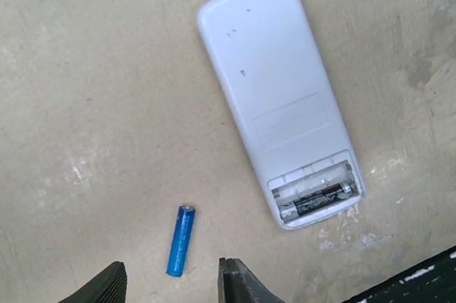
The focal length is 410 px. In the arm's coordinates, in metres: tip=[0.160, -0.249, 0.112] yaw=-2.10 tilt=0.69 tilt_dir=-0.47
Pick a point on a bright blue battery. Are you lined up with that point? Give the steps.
Bright blue battery: pixel (185, 217)
Where the gripper would land, going straight down: (190, 215)
Gap right in the picture ≈ -0.003 m
Gap up in the picture ≈ -0.002 m
Picture right, in the arm's axes = (cos(yaw), sin(yaw)) = (cos(-2.10), sin(-2.10)) = (-0.505, -0.863)
Picture up, in the arm's axes = (-sin(yaw), cos(yaw)) = (0.863, -0.505)
Move = gap right × picture right + gap up × picture up = -0.003 × (-0.505, -0.863) + (-0.002) × (0.863, -0.505) = (0.000, 0.004) m
New position = tip + move = (0.160, -0.249) + (0.000, 0.004) = (0.160, -0.245) m
Distance to move = √(0.000² + 0.004²) = 0.004 m
Lined up (within 0.02 m)? 0.004 < 0.02, so yes
